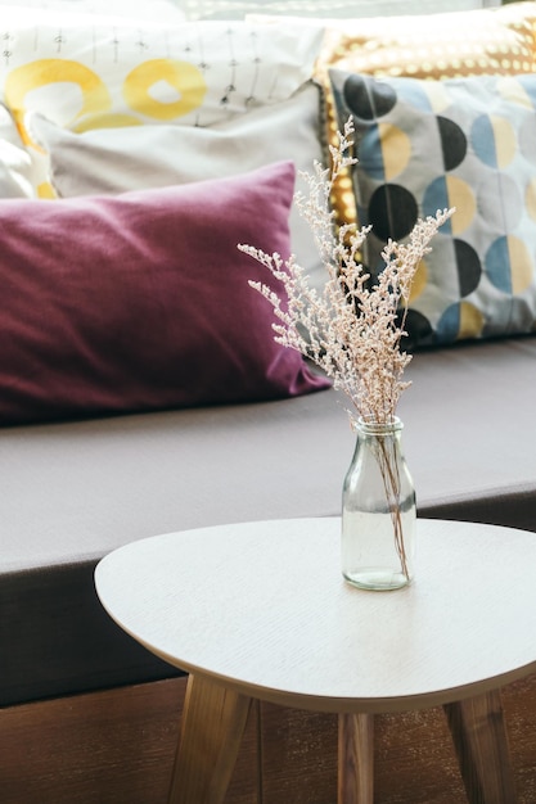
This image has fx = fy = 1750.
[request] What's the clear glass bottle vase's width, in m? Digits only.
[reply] 0.06
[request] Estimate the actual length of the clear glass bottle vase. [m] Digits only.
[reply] 0.14
